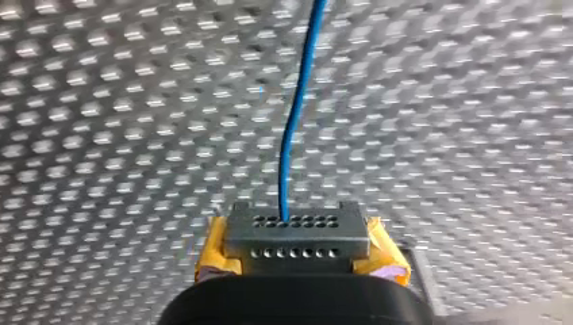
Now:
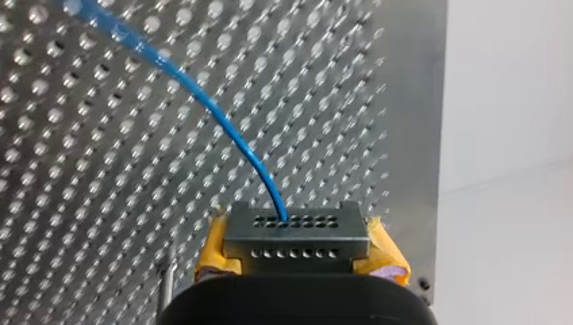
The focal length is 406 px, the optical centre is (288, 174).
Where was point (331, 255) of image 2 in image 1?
moved
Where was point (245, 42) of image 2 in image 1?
out of view
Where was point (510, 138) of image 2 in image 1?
out of view
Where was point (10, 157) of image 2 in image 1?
[321, 108]
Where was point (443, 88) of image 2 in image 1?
out of view
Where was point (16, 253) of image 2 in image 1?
hidden
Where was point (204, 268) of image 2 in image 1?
on the gripper
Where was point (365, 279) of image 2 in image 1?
on the gripper
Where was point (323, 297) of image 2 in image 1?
on the gripper
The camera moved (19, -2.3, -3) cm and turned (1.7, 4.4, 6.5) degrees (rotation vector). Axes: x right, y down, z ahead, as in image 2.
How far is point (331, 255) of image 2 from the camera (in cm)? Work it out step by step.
Match in image 1: it moved, so can't triangulate
Estimated depth ≈ 11.6 cm
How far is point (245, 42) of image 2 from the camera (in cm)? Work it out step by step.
Match in image 1: out of view, so can't triangulate
Estimated depth ≈ 26.7 cm
